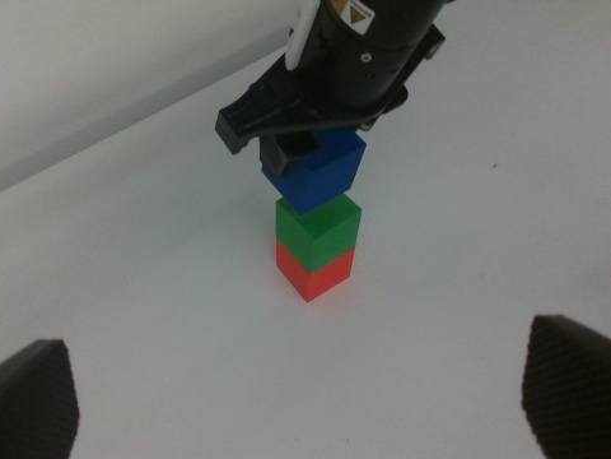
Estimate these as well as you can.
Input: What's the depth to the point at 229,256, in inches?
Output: approximately 21.1 inches
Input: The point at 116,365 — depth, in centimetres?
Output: approximately 47.3 centimetres
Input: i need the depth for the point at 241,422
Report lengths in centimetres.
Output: approximately 45.0 centimetres
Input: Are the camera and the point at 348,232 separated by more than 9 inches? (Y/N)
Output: Y
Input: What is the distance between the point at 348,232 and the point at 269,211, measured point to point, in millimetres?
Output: approximately 127 millimetres
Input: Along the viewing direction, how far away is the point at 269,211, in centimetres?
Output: approximately 57.1 centimetres
